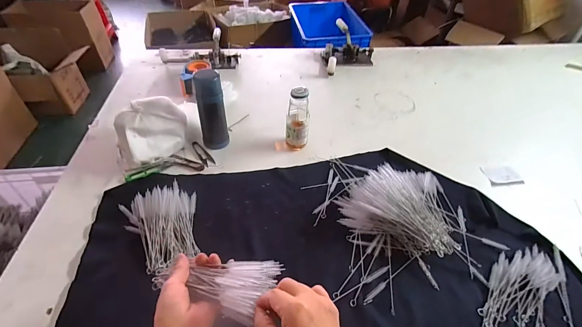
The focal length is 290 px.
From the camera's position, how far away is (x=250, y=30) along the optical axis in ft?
6.255

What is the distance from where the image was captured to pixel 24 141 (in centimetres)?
165.1

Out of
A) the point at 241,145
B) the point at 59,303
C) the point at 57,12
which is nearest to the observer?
the point at 59,303

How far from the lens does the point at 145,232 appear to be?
550 millimetres

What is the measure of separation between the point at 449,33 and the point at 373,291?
6.218ft

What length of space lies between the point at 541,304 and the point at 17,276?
90.8 cm

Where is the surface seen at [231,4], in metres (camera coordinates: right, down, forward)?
(-0.451, -1.206, 2.186)

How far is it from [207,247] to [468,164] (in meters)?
0.693

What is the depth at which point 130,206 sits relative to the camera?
23.48 inches

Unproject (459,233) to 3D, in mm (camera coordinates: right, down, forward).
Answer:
(339, 141, 583)

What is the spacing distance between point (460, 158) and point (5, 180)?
1373mm

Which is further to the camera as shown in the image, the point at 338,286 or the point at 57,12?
the point at 57,12

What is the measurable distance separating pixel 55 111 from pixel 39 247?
1.710 m

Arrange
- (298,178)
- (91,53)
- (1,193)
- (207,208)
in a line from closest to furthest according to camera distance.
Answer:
(207,208), (298,178), (1,193), (91,53)

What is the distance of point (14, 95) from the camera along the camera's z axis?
1594 mm

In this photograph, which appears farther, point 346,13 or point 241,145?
point 346,13

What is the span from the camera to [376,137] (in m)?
0.870

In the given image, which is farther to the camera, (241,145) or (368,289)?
(241,145)

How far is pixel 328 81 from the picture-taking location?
3.428 feet

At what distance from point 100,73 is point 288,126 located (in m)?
2.242

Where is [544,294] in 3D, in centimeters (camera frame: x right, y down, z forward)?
(45.5, 23.5, 51.9)

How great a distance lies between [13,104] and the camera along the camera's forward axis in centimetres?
157.4

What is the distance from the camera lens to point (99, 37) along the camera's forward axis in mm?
2244
